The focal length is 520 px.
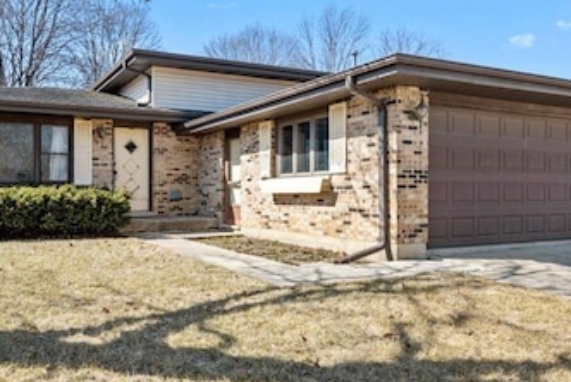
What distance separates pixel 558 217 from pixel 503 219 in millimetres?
1555

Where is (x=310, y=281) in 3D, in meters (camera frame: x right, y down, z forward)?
(0.25, 1.02, 5.96)

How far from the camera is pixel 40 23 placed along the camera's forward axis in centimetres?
2351

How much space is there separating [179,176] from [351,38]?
867 inches

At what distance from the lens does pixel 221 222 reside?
40.3ft

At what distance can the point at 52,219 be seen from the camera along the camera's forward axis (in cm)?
930

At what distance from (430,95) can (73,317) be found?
6082 mm

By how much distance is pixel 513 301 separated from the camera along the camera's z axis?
5.26m

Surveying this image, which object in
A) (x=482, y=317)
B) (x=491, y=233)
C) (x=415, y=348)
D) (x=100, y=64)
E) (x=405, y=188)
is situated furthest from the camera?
(x=100, y=64)

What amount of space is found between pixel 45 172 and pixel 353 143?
7.13 metres

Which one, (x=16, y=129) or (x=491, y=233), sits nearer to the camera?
(x=491, y=233)

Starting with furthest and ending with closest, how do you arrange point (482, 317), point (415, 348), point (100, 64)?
point (100, 64) → point (482, 317) → point (415, 348)

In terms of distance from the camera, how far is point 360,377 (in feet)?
11.1

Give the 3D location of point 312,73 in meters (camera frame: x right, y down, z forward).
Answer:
(0.70, -3.50, 15.73)

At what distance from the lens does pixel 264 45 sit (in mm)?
33351

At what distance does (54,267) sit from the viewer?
6.25 metres

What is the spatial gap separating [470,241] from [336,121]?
2.86 meters

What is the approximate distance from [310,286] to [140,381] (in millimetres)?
2801

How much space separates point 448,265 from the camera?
7259 millimetres

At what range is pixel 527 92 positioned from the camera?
8.44m

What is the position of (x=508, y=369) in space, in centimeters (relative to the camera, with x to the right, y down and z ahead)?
(143, 117, 364)

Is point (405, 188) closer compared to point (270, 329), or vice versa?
point (270, 329)

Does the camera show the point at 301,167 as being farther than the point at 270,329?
Yes
